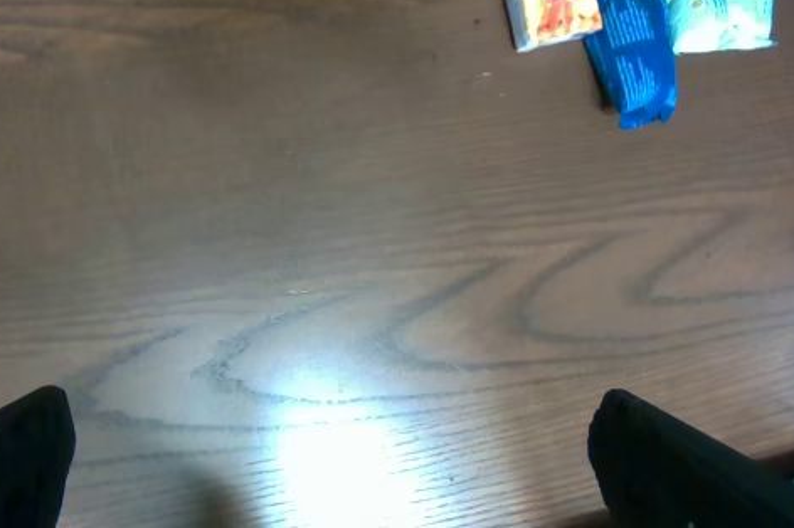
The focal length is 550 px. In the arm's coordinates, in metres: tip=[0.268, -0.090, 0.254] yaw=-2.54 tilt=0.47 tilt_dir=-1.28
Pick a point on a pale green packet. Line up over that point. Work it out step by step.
Pale green packet: at (719, 7)
Spot straight below the gripper: (265, 272)
Gap right in the image ≈ 0.310 m
Gap up in the image ≈ 0.184 m
Image right, in the arm's axes = (cos(yaw), sin(yaw)) = (cos(-2.54), sin(-2.54)) = (-0.824, -0.566)
Image up, in the arm's axes = (-sin(yaw), cos(yaw)) = (0.566, -0.824)
Move = gap right × image right + gap up × image up = 0.310 × (-0.824, -0.566) + 0.184 × (0.566, -0.824) = (-0.151, -0.327) m
Target = tip + move = (0.268, -0.090) + (-0.151, -0.327) = (0.117, -0.417) m
Length of the move = √((-0.151)² + (-0.327)²) = 0.360 m
Already lined up (within 0.02 m)? 0.360 ≥ 0.02, so no
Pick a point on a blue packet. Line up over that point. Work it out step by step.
Blue packet: at (629, 49)
Spot straight below the gripper: (265, 272)
Gap right in the image ≈ 0.242 m
Gap up in the image ≈ 0.151 m
Image right, in the arm's axes = (cos(yaw), sin(yaw)) = (cos(-2.54), sin(-2.54)) = (-0.824, -0.566)
Image up, in the arm's axes = (-sin(yaw), cos(yaw)) = (0.566, -0.824)
Move = gap right × image right + gap up × image up = 0.242 × (-0.824, -0.566) + 0.151 × (0.566, -0.824) = (-0.114, -0.261) m
Target = tip + move = (0.268, -0.090) + (-0.114, -0.261) = (0.154, -0.351) m
Length of the move = √((-0.114)² + (-0.261)²) = 0.285 m
Already lined up (within 0.02 m)? 0.285 ≥ 0.02, so no
